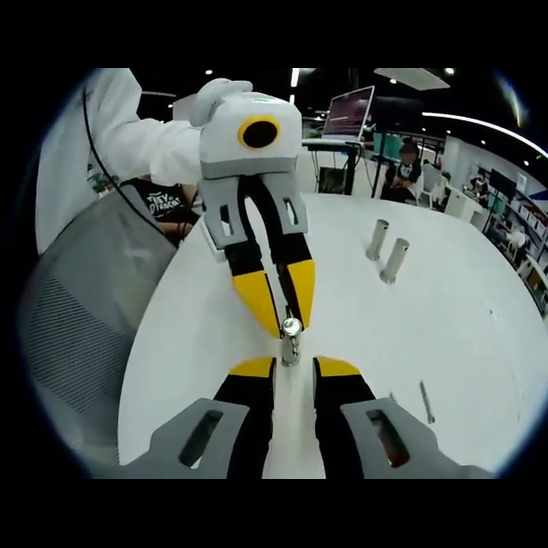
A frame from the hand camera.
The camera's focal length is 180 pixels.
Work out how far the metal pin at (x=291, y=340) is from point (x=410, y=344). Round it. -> Approximately 6 inches
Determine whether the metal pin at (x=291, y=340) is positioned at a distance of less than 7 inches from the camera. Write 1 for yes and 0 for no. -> 1
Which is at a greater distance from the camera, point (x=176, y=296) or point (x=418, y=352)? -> Point (x=176, y=296)
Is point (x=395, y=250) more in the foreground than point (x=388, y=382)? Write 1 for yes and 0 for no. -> 0
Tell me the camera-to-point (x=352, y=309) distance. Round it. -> Approximately 8 inches
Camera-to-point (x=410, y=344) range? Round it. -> Approximately 6 inches
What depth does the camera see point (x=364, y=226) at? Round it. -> Approximately 14 inches
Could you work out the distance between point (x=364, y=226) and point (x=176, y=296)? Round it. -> Approximately 15 inches
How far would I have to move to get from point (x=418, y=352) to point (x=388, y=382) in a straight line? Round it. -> Approximately 2 inches
